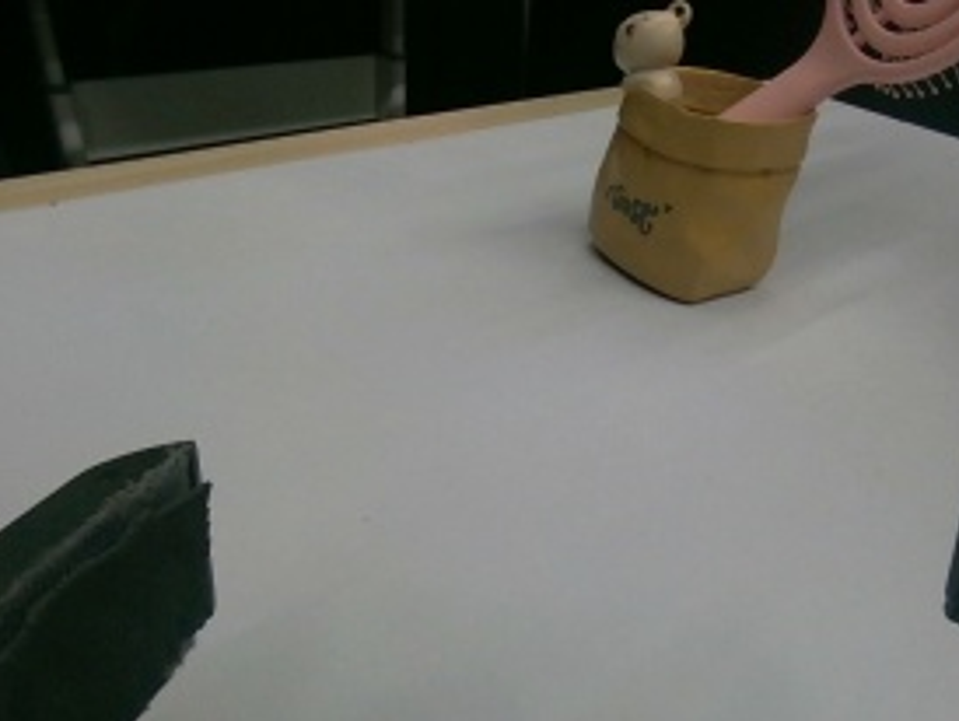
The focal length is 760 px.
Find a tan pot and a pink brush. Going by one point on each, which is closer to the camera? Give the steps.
Tan pot: at (698, 173), depth ~ 29.0 cm
Pink brush: at (890, 43), depth ~ 26.2 cm
Comparison: 26.2 < 29.0
Closer to the camera: pink brush
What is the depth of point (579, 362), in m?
0.282
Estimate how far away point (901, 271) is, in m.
0.379
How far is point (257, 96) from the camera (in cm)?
170.1
